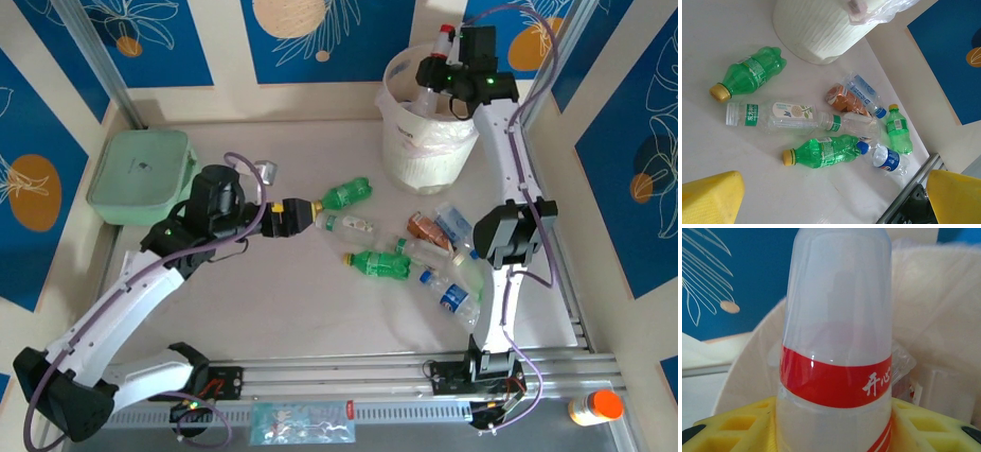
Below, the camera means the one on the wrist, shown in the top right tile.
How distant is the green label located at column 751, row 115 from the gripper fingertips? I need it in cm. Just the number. 26.3
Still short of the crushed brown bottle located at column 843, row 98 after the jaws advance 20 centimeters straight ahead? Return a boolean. True
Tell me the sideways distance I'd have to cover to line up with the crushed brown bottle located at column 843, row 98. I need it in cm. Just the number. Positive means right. 2.4
